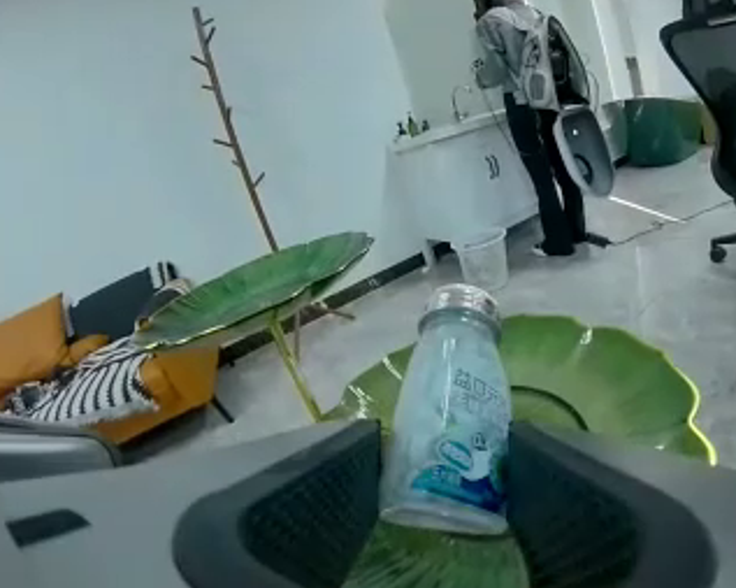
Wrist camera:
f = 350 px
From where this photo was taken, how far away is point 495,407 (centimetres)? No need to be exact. About 10 centimetres.
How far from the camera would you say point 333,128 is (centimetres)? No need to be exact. About 191 centimetres.
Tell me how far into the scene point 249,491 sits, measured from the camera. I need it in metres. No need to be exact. About 0.07 metres.
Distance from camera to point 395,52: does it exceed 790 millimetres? Yes.
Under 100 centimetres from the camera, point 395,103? No.
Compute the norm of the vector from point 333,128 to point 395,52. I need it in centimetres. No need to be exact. About 67 centimetres.
